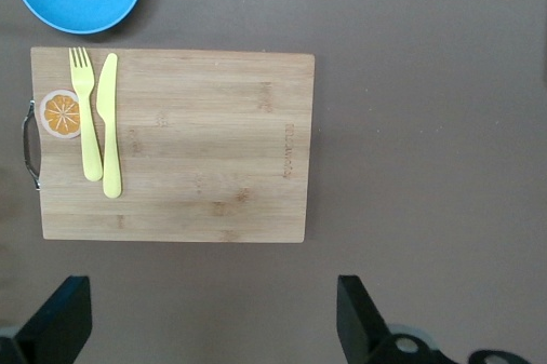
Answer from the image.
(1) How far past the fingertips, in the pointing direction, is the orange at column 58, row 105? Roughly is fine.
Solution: 13 inches
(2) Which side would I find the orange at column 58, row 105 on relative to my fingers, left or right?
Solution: left
